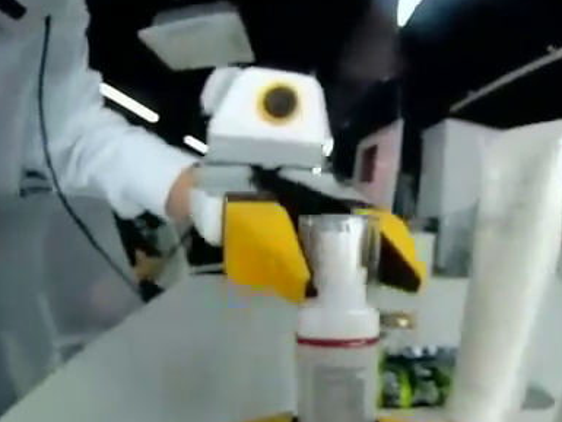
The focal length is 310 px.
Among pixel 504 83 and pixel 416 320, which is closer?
pixel 416 320

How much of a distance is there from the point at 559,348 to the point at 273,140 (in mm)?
388

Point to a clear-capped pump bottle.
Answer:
(337, 348)

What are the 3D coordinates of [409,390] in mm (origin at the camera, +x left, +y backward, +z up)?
(-98, -197, -139)

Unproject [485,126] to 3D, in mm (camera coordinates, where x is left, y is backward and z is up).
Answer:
(-3054, -3978, 1505)

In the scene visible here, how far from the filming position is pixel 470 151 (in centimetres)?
392.1

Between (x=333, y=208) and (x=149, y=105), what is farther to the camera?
(x=149, y=105)

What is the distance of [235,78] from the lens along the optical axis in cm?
18.7

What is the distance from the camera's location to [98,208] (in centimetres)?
44.1

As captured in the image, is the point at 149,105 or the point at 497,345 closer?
the point at 497,345

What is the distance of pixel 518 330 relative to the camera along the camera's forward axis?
9.2 cm

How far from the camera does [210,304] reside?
455mm

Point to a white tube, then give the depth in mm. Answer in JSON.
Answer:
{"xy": [508, 291], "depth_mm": 100}

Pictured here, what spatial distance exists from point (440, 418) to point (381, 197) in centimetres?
65.6

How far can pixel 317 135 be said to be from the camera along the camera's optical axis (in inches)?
7.79

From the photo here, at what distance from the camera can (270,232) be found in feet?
0.327

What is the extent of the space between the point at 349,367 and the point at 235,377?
0.192m

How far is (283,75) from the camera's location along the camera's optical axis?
18.6 cm

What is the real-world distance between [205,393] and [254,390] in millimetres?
41
